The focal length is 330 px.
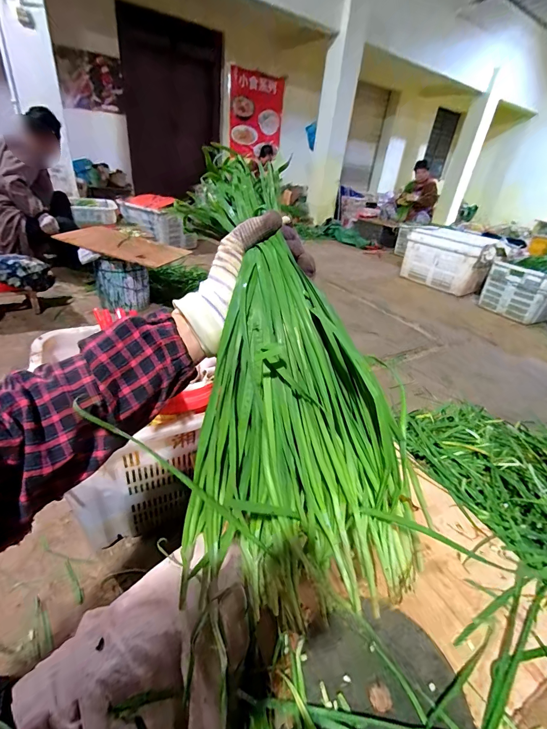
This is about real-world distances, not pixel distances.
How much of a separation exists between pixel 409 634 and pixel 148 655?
0.340 m

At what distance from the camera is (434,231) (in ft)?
7.655

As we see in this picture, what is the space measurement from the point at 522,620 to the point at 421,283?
2223 mm

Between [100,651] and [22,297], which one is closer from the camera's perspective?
[100,651]

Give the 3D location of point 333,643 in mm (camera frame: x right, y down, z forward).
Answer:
(80, 369, 435)

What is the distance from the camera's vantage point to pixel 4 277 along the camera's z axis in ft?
4.463

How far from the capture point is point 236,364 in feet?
1.005

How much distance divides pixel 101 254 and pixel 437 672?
65.23 inches

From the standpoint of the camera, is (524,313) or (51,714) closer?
(51,714)

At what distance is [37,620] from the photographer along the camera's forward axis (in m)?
0.616

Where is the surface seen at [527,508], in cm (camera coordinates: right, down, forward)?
(52.9, 30.1, 68.5)

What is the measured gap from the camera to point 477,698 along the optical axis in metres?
0.399

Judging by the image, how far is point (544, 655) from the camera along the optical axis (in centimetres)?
44.0

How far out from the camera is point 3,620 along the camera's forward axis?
0.610 m

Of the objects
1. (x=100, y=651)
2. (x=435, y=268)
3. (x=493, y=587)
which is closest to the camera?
(x=100, y=651)

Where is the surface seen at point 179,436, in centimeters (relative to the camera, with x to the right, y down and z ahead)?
(-18.5, 14.1, 64.8)

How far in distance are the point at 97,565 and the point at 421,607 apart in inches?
25.31

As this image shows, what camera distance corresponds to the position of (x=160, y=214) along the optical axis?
230.2 cm

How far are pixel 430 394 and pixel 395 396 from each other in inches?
6.80

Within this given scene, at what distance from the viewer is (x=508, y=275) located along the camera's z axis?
1.970 metres

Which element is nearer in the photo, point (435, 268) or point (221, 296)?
point (221, 296)

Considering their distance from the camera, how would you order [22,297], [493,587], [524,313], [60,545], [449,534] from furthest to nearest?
[524,313]
[22,297]
[60,545]
[449,534]
[493,587]

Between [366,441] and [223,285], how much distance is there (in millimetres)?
199
